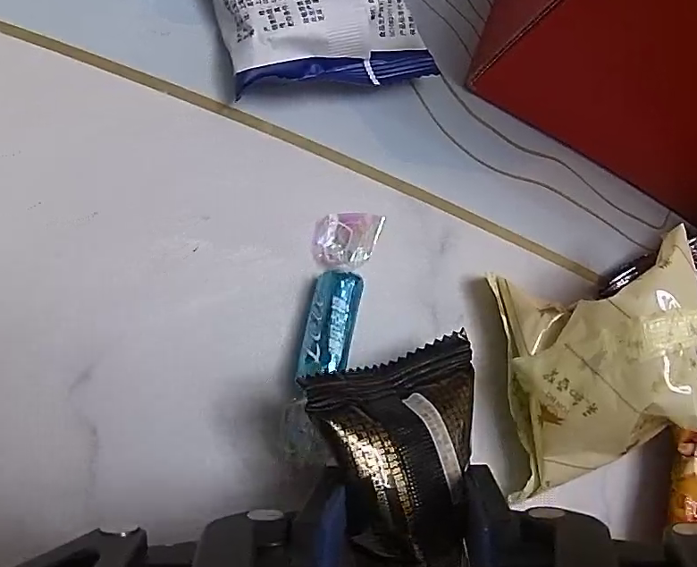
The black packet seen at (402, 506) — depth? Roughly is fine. 13 cm.
